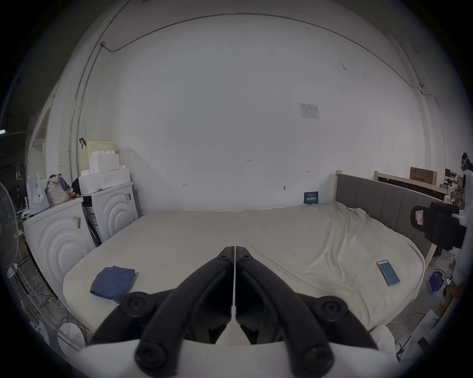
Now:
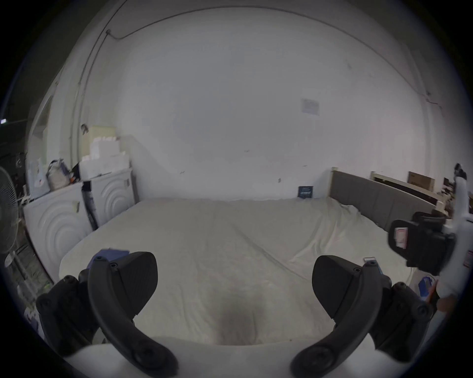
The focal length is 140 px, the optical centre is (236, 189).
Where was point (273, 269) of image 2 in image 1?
[288, 282]
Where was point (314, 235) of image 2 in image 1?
[325, 243]
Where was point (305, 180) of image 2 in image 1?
[310, 186]
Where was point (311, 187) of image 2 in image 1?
[316, 193]
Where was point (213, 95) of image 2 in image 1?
[213, 104]
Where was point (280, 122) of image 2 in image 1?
[282, 128]
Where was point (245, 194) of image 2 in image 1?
[250, 204]
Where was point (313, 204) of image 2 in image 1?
[321, 210]
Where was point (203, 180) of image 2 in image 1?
[206, 191]
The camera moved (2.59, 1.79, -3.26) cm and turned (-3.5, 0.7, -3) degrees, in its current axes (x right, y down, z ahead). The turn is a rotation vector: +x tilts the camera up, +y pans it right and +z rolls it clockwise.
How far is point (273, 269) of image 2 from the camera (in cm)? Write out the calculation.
In image 1: (288, 282)
Lens distortion: too large to triangulate
Depth ≈ 49.8 cm
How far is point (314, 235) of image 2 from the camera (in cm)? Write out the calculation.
In image 1: (325, 243)
Lens distortion: too large to triangulate
Depth ≈ 68.7 cm
